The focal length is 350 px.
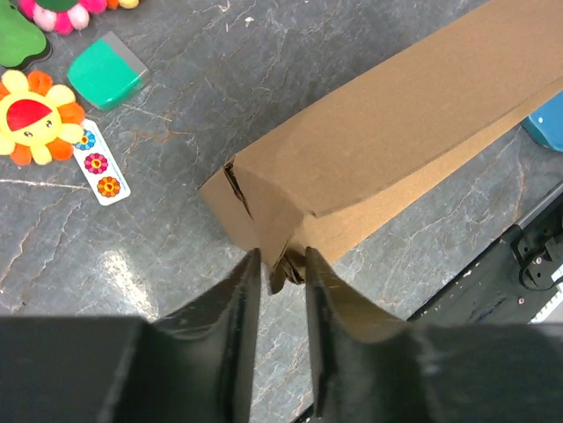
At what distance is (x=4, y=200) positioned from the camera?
0.878 ft

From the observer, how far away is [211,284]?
0.32 m

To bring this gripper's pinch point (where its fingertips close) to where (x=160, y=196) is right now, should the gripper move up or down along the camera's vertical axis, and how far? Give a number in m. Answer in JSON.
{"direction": "up", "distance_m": 0.033}

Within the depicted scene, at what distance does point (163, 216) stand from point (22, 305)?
128 mm

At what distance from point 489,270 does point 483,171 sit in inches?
4.72

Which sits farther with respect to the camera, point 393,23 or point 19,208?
point 393,23

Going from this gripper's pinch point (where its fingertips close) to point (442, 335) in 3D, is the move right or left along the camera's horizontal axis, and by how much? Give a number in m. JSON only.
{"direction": "right", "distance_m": 0.017}

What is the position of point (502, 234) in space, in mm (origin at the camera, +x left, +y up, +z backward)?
(-269, -28, -425)

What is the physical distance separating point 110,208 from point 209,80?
0.469ft

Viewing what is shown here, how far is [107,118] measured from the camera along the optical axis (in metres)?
0.29

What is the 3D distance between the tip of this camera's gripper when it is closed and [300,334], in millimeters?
221

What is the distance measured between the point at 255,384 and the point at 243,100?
271mm

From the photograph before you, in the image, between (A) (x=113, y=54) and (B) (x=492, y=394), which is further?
(A) (x=113, y=54)

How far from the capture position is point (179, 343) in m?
0.04

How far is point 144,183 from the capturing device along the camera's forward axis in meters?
0.30

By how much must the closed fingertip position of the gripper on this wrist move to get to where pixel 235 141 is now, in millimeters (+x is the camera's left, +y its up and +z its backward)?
(46, 85, -173)

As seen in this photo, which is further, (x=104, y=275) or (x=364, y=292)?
(x=364, y=292)

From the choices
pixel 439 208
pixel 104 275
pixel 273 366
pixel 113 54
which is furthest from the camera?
pixel 439 208

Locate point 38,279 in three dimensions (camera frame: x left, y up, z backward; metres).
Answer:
(0.201, -0.054, -0.275)

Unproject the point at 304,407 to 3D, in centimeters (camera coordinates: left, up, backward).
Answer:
(-1.8, -19.7, -34.7)

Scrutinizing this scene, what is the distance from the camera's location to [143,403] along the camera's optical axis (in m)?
0.04

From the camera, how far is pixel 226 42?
318mm

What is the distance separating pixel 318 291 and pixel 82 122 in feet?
0.89

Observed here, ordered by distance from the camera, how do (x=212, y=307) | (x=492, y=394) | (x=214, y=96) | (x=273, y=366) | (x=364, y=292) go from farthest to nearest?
1. (x=364, y=292)
2. (x=273, y=366)
3. (x=214, y=96)
4. (x=212, y=307)
5. (x=492, y=394)

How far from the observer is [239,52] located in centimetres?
32.2

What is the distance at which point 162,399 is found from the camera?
0.04m

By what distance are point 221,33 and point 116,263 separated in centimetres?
22.7
